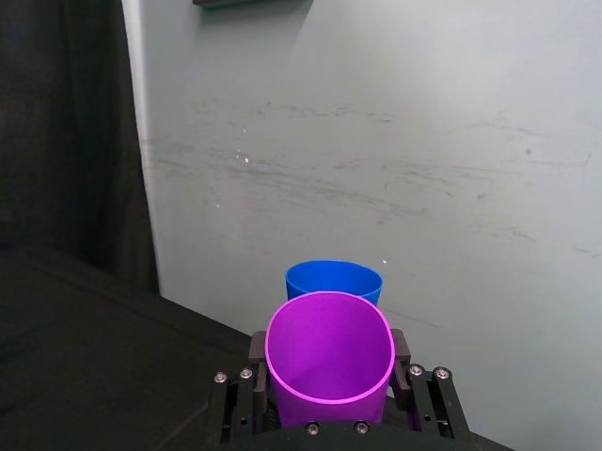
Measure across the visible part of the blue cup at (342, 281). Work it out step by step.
True size ≈ 6.3 cm
Endpoints: (285, 278), (382, 284)
Size in pixels = √((382 - 285)² + (284 - 278)²) = 97 px
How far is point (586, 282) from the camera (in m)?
0.49
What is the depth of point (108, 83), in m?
0.82
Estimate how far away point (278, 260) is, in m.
0.79
